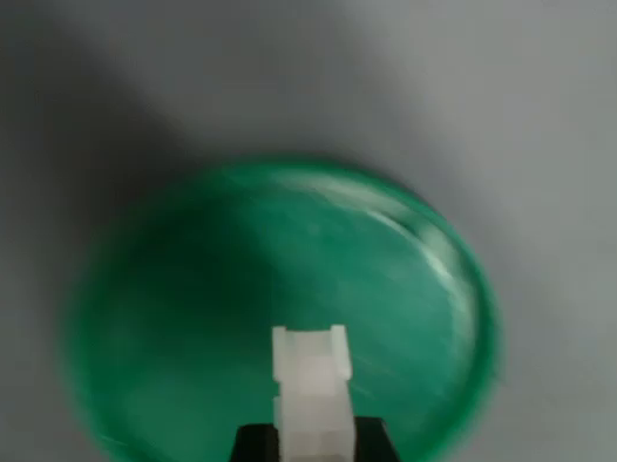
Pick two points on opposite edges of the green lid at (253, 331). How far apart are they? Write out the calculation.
True size ≈ 8.5 cm
Edge pixels: (73, 360), (491, 293)
Size in the image = √((491 − 73)² + (360 − 293)²) = 423 px
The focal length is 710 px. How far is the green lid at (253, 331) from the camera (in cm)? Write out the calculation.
Depth = focal length × true size ÷ size in the image = 710 × 8.5 ÷ 423 = 14.3 cm
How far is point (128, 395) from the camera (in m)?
0.151
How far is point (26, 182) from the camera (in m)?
0.129
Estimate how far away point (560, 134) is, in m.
0.122
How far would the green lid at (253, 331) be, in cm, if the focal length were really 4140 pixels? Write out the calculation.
Depth = focal length × true size ÷ size in the image = 4140 × 8.5 ÷ 423 = 83.2 cm
